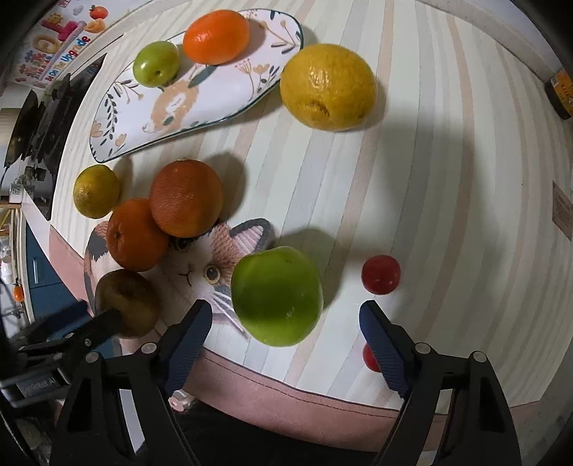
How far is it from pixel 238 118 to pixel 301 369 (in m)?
0.216

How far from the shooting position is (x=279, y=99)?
15.5 centimetres

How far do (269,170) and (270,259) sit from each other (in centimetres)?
7.6

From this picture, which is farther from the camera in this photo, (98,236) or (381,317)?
(98,236)

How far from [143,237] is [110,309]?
0.218 ft

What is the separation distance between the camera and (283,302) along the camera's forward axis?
0.111 m

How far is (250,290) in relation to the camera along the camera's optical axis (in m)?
0.114

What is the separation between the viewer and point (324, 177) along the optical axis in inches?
5.97

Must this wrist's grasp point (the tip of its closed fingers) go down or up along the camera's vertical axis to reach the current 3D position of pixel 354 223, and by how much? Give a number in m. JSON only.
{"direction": "up", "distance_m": 0.050}

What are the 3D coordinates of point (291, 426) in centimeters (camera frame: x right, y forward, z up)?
(0.7, 16.7, -18.4)

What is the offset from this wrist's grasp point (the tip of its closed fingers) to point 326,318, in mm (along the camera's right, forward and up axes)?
(29, 27, -19)

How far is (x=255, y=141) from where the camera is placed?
16.1cm

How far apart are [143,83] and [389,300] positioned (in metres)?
0.302

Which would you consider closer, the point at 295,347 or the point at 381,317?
the point at 381,317

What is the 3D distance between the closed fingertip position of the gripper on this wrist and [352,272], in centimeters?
5.4

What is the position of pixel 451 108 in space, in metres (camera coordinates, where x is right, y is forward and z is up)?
(0.144, 0.123, 0.117)

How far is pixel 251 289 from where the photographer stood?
0.114 m

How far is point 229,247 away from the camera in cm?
16.9

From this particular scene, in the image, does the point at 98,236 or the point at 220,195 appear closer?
the point at 220,195

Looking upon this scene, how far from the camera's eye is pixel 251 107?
160mm

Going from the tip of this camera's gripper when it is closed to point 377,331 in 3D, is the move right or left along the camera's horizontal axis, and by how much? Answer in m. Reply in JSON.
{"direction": "right", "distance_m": 0.040}

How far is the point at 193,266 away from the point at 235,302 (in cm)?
7.7

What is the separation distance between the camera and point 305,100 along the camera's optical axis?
10.6 cm

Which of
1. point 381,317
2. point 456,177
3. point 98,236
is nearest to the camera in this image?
point 381,317

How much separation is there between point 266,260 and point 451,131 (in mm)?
178

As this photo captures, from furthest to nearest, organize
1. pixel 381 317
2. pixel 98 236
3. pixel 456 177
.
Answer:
pixel 98 236, pixel 456 177, pixel 381 317

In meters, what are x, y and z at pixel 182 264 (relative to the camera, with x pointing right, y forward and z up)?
(-0.091, 0.180, -0.019)
